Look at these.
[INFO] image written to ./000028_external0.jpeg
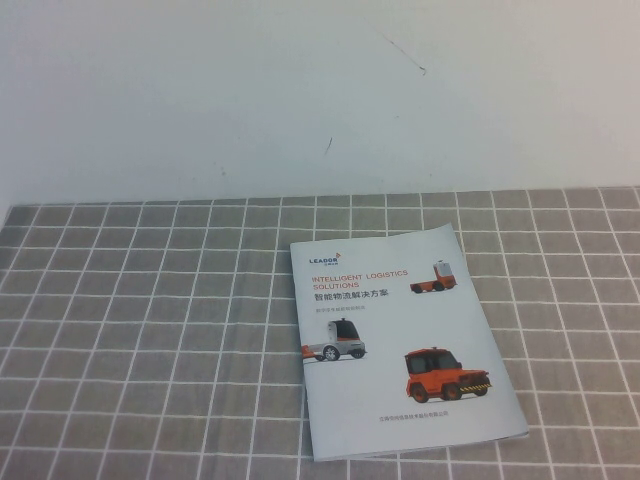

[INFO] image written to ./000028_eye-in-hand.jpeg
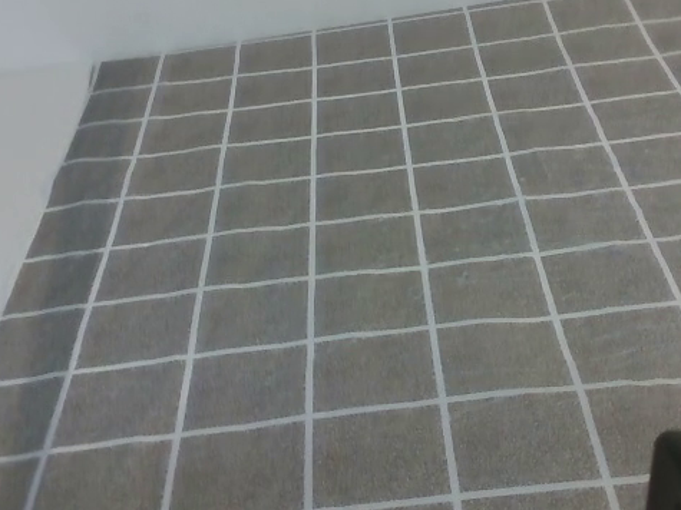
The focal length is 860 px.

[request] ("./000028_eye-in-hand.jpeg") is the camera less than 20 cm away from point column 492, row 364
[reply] no
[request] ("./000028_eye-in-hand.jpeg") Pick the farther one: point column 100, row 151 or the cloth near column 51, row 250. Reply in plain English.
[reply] Point column 100, row 151, I'd say.
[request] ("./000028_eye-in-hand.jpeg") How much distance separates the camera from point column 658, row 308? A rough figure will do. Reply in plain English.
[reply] 34 cm or so.
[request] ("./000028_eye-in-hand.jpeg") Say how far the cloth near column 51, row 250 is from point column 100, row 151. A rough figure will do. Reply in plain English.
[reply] Looks like 9 cm.
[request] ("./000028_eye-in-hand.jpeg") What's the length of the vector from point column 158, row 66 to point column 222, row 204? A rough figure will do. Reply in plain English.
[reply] The distance is about 18 cm.
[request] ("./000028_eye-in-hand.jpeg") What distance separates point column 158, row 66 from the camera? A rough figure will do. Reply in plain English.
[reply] Maybe 58 cm.
